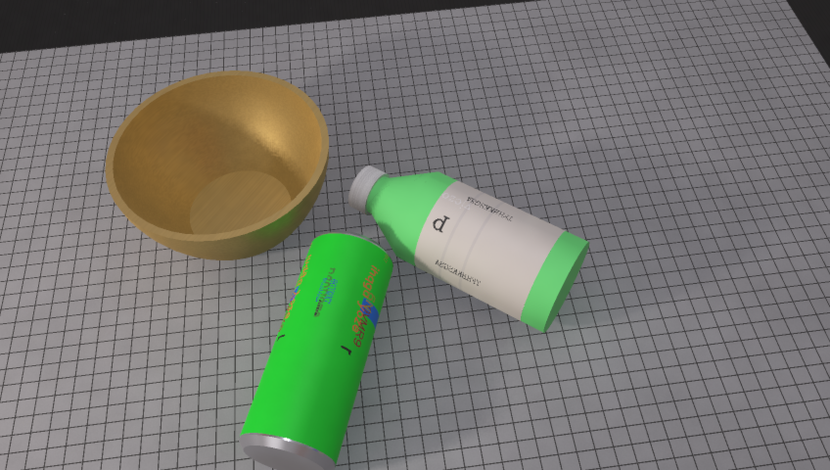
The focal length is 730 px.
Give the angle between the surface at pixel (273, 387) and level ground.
28 deg

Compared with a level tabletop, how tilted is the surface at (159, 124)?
75 deg

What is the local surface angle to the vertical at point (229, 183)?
90 deg

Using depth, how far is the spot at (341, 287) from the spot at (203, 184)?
16cm

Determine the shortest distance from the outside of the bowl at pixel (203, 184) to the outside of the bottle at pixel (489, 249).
2cm

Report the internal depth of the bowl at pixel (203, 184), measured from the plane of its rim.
7cm

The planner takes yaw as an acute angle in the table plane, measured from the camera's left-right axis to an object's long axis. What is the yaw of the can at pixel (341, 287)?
77 deg

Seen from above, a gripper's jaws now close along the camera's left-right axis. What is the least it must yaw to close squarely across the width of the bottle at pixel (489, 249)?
57 deg

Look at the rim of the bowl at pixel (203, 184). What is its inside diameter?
13cm

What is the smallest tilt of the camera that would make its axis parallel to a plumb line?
34 deg

